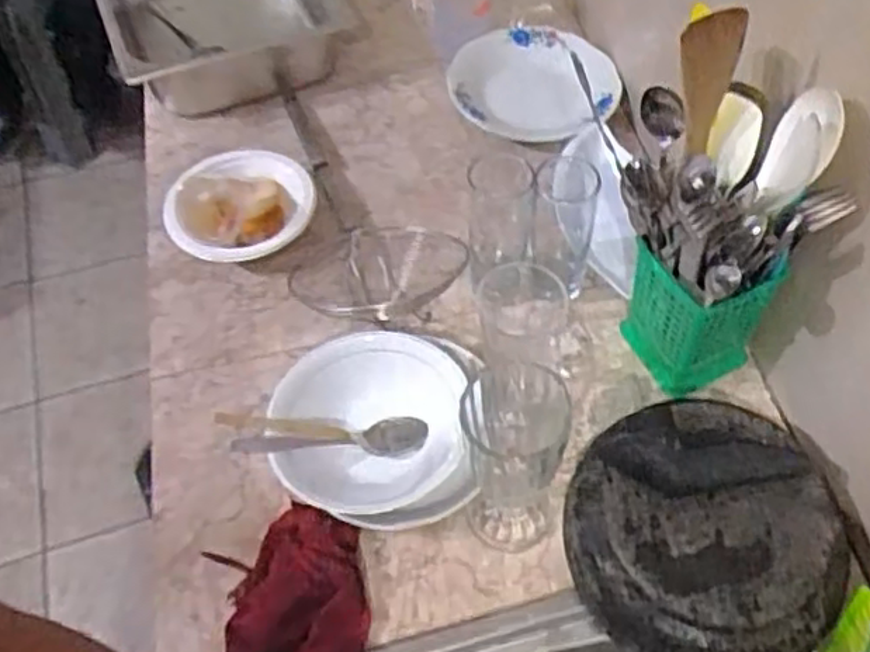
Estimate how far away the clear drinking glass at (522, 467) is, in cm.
68.3
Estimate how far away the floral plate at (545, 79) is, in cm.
108.7
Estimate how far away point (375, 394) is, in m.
0.72
